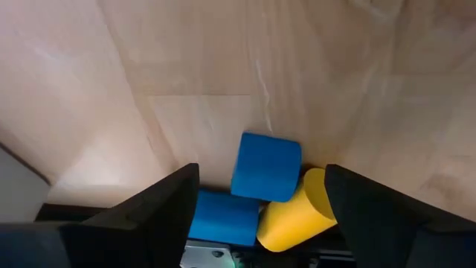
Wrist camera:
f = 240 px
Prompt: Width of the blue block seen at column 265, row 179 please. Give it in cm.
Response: Approximately 3.1 centimeters

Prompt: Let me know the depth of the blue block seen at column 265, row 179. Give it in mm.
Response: Approximately 116 millimeters

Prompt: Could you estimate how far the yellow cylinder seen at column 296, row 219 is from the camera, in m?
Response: Approximately 0.128 meters

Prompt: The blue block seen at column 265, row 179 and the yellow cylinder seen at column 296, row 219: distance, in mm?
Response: Approximately 32 millimeters

